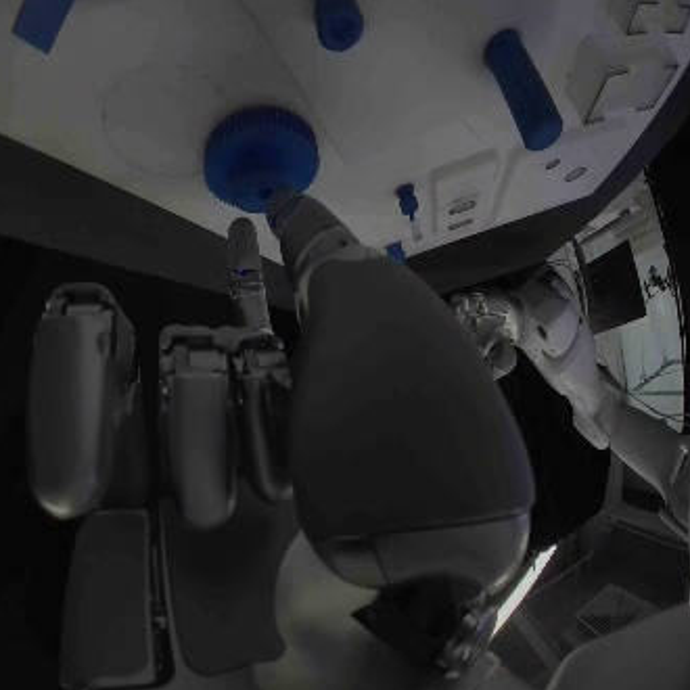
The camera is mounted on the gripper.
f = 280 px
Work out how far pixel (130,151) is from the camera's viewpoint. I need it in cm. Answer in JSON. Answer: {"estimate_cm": 9.5}
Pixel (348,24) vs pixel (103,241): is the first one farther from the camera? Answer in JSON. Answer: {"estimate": false}
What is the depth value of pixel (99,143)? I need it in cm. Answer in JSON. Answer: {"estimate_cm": 8.2}
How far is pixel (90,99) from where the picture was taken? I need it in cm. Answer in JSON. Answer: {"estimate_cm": 6.2}
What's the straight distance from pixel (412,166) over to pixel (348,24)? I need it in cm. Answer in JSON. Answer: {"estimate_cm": 13.2}
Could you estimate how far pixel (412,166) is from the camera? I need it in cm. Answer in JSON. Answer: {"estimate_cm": 17.4}
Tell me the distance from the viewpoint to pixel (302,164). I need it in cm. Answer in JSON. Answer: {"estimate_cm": 12.2}
